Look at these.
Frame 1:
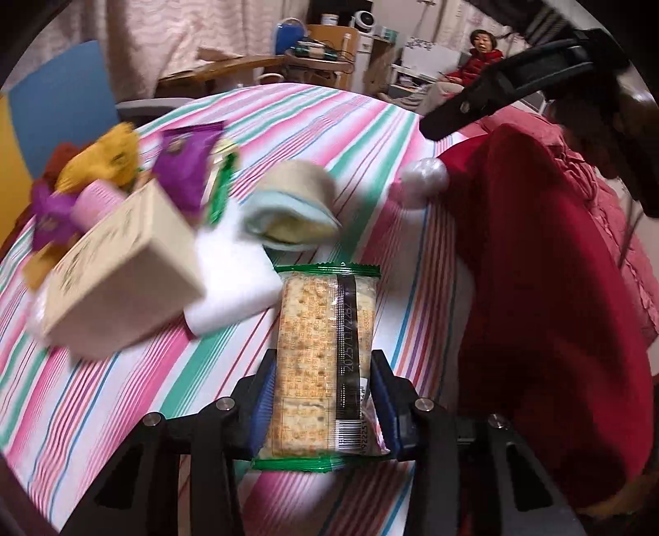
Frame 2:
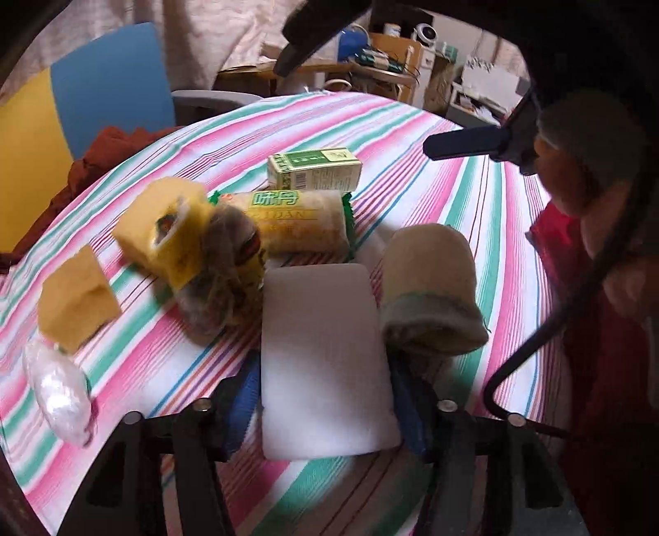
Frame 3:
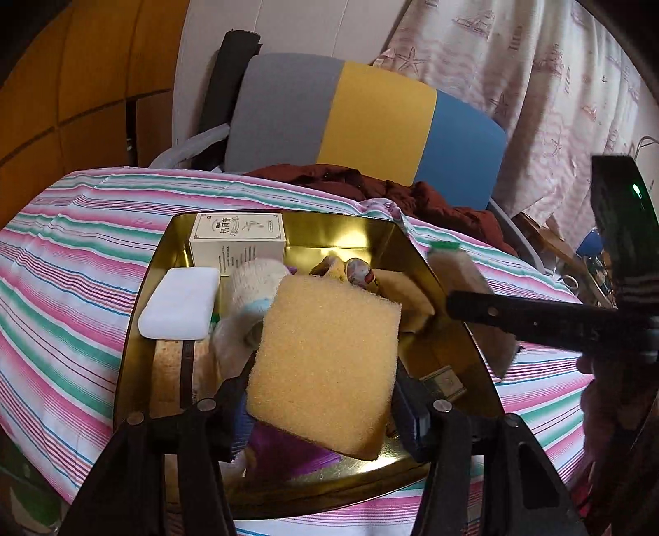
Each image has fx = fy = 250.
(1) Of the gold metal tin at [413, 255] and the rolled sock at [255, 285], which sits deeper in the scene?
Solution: gold metal tin
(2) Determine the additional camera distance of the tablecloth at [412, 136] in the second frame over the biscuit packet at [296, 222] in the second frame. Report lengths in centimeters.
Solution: 15.5
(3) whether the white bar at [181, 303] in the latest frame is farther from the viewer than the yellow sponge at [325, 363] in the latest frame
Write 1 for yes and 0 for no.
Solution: 1
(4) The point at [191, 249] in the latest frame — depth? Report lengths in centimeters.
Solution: 22.5
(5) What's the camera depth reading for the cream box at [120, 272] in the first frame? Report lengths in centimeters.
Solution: 9.3
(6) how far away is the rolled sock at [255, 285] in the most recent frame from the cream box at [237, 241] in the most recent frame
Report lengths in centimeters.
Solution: 8.3
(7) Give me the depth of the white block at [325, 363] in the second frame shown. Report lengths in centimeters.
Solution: 11.3
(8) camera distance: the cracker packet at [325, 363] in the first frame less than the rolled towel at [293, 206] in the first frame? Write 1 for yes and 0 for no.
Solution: 1
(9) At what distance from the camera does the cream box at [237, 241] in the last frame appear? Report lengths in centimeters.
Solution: 23.2
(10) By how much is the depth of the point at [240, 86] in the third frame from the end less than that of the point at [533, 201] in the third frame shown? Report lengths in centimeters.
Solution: 12.1
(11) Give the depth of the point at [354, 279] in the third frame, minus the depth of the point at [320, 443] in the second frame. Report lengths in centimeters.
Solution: 13.0
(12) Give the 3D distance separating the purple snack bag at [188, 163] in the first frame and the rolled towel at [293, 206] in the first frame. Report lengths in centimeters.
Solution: 7.3
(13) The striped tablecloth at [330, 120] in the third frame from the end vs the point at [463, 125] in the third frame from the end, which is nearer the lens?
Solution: point at [463, 125] in the third frame from the end
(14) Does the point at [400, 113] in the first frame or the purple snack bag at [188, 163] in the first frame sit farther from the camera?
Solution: point at [400, 113] in the first frame
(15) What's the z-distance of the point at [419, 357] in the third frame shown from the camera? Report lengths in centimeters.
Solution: 24.5
